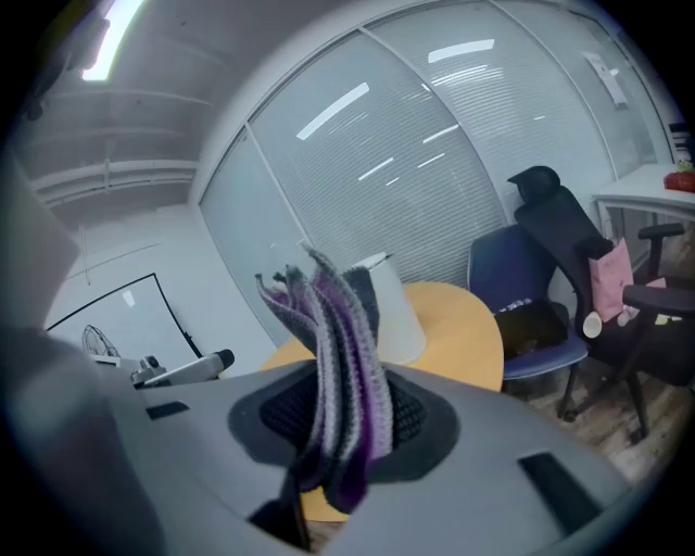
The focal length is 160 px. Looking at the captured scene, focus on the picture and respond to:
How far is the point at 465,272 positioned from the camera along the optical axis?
0.79m

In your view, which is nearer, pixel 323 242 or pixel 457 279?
pixel 457 279

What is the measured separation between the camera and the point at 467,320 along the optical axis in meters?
0.38

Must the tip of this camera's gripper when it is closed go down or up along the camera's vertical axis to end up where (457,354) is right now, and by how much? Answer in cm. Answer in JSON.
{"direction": "down", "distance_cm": 11.9}

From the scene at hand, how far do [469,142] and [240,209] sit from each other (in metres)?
1.63

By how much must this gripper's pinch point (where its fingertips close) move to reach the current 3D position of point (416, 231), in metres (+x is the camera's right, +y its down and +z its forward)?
(0.366, -0.293, 0.711)

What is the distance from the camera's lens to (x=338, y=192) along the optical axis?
891 mm

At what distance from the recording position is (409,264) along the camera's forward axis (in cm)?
88.7

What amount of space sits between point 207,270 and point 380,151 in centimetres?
180.8

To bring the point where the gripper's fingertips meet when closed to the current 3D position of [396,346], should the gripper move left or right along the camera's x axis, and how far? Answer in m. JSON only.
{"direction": "right", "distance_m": 0.117}

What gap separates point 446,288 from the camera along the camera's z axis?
0.59 meters

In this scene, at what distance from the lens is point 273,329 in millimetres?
1531

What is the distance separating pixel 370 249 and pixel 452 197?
1.699ft

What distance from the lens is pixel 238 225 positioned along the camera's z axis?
1246mm

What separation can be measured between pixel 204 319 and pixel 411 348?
1.74 meters

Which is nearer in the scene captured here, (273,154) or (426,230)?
(426,230)

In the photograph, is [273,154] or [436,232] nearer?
[436,232]

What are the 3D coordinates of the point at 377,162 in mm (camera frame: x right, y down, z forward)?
(151, -610, 761)

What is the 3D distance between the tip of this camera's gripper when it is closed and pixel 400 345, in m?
0.29

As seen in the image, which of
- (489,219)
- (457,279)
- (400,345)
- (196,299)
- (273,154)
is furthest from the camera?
(196,299)

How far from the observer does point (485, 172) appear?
0.58 m

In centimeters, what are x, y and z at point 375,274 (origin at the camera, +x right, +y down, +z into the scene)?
(5.3, -0.6, 32.6)

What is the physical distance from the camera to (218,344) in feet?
4.07

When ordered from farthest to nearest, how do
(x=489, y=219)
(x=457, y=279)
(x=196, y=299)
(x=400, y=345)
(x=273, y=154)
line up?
(x=196, y=299), (x=273, y=154), (x=457, y=279), (x=489, y=219), (x=400, y=345)

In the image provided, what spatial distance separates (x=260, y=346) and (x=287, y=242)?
3.821 feet

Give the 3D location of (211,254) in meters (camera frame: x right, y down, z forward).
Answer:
(-1.441, -0.235, 1.415)

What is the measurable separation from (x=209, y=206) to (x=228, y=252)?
1.865 feet
